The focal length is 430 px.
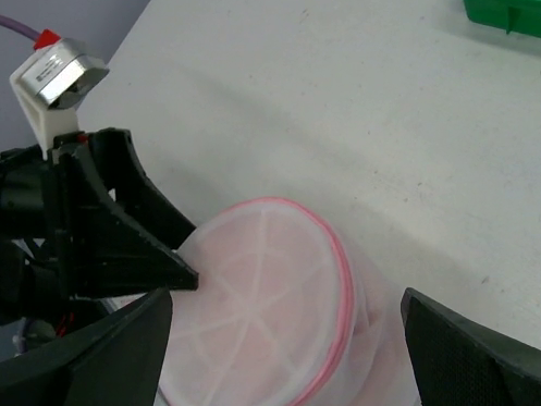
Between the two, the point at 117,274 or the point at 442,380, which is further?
the point at 117,274

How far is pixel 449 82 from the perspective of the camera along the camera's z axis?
0.403m

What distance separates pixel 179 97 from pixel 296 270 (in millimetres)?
395

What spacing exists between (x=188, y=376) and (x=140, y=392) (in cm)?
17.5

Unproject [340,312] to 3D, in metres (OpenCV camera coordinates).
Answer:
(0.041, 0.064, 0.245)

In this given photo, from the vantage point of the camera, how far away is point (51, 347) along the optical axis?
91 mm

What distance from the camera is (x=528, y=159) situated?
1.131ft

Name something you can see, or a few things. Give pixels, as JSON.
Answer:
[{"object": "mesh", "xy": [257, 312]}]

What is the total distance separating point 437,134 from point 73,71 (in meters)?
0.299

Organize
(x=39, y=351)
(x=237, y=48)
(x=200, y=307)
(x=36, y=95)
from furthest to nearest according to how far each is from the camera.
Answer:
1. (x=237, y=48)
2. (x=200, y=307)
3. (x=36, y=95)
4. (x=39, y=351)

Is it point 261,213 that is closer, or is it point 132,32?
point 261,213

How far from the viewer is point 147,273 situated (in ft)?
0.961

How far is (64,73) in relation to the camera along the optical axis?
0.268 m

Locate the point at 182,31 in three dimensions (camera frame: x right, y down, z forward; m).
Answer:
(-0.127, -0.247, 0.638)

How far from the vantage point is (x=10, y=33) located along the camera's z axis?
0.640 m

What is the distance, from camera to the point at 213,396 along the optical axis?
26.1 centimetres

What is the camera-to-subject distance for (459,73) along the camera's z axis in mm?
401

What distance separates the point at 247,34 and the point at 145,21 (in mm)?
222
